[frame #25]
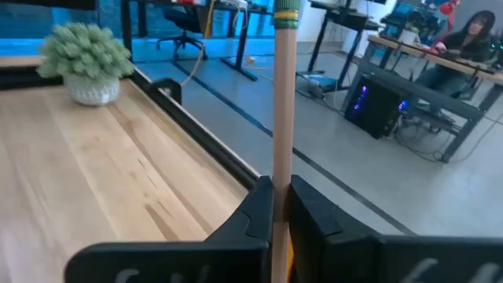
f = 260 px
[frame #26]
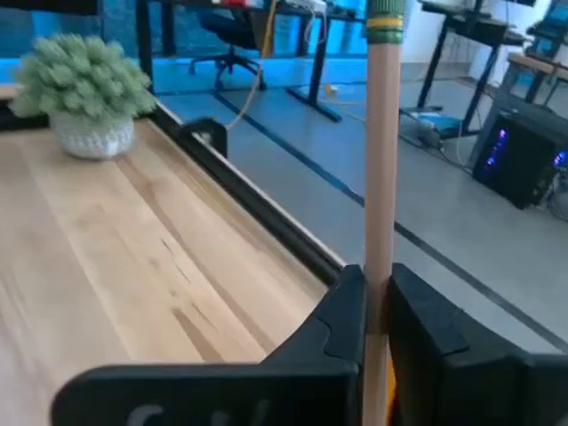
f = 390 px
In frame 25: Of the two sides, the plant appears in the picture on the left.
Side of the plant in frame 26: left.
